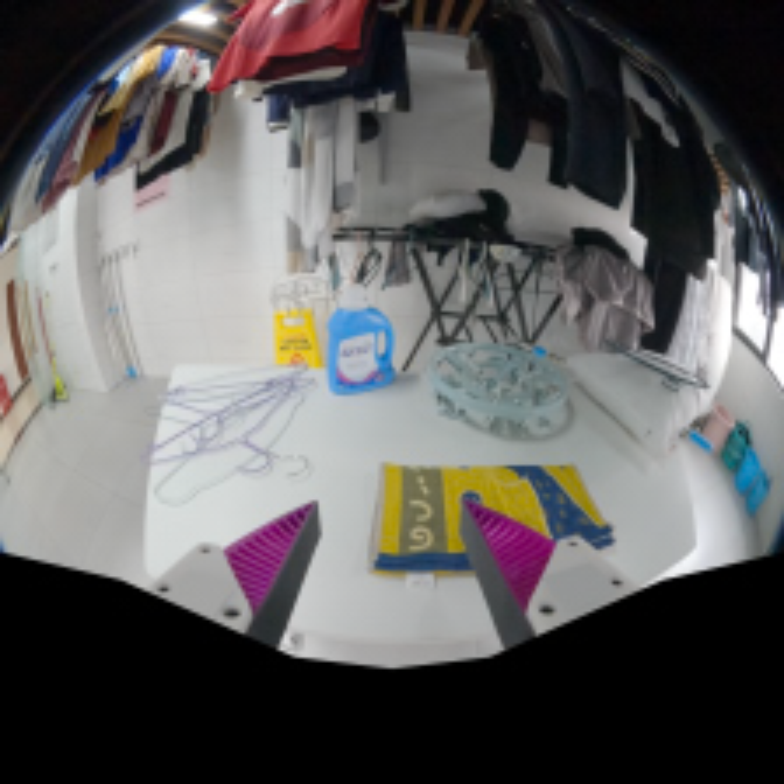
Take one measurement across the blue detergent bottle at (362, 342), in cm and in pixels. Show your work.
True size ≈ 21.9 cm
Edge pixels: (362, 288), (362, 390)
Size in pixels = 390 - 288 = 102 px
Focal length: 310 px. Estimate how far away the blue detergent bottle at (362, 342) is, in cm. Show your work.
Depth = focal length * true size / size in pixels = 310 * 21.9 / 102 = 66.6 cm
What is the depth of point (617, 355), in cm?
63.5
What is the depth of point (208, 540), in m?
0.328
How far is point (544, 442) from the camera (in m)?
0.549
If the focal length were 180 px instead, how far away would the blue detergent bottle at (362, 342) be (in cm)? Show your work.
Depth = focal length * true size / size in pixels = 180 * 21.9 / 102 = 38.6 cm
